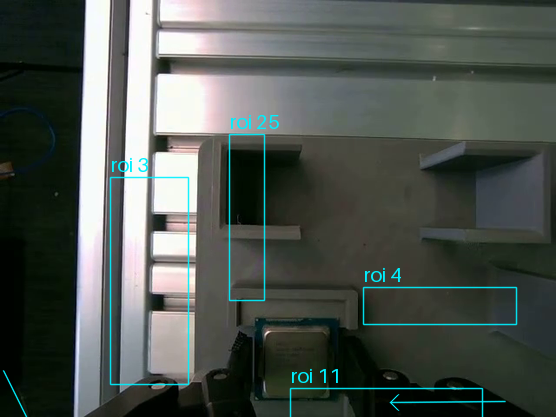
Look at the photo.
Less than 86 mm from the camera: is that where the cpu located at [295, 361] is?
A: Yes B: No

B

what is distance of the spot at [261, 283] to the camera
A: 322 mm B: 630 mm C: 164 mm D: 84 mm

C

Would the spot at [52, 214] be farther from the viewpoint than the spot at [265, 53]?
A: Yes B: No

A

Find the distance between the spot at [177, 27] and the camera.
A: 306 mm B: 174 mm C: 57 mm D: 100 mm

B

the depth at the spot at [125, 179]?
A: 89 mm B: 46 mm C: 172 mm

C

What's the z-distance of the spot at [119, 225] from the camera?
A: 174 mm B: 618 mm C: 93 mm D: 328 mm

A

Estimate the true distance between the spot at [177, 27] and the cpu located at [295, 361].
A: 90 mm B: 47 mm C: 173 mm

C

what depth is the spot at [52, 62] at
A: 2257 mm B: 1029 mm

B

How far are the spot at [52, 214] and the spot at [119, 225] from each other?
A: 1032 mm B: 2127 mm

A

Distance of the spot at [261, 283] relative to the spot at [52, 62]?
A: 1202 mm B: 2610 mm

A

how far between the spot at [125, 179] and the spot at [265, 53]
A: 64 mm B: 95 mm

B

